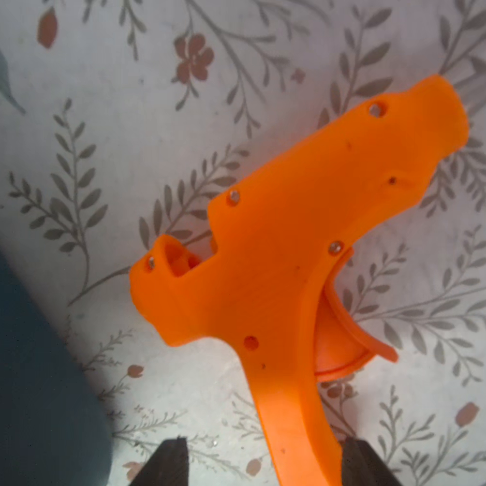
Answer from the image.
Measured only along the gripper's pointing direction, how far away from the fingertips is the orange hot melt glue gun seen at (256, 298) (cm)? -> 1.9 cm
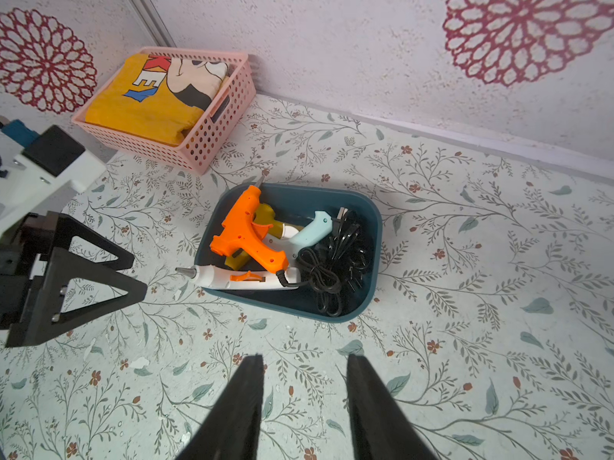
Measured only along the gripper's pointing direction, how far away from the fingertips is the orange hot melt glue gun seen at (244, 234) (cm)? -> 23.3 cm
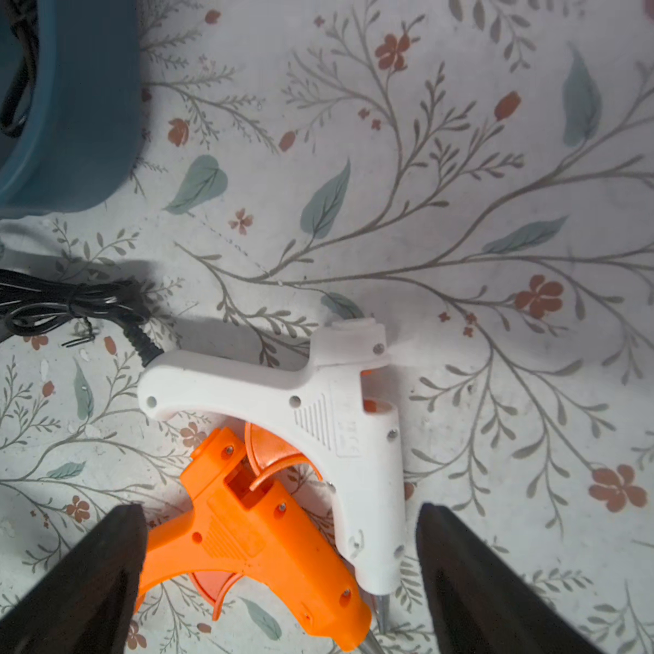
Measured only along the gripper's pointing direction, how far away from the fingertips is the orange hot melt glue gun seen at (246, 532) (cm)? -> 4.2 cm
